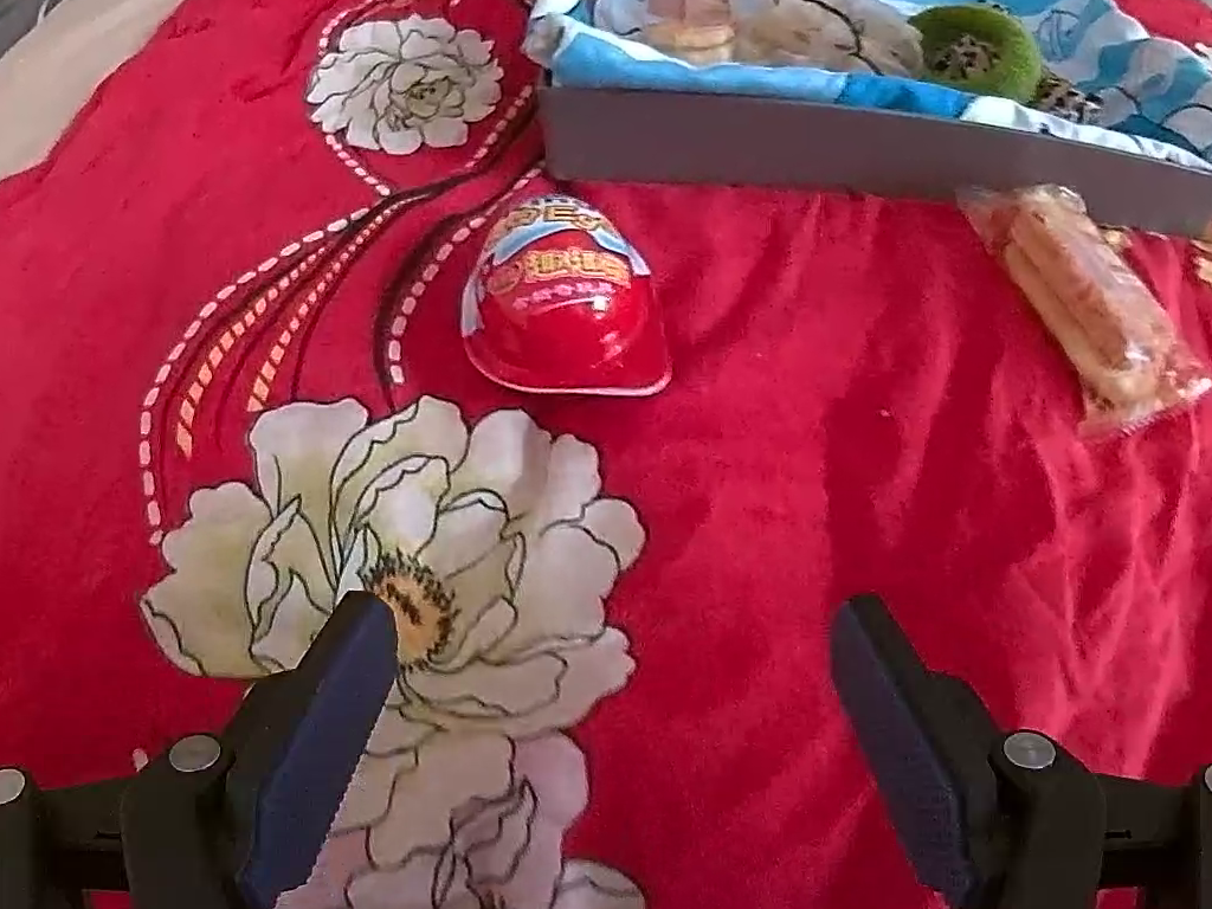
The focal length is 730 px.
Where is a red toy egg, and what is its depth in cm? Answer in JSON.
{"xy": [561, 301], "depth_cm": 17.8}
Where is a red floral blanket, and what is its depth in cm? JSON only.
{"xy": [180, 403], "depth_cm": 17.3}
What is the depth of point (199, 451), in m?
0.167
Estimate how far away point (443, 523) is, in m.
0.183
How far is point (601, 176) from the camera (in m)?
0.252
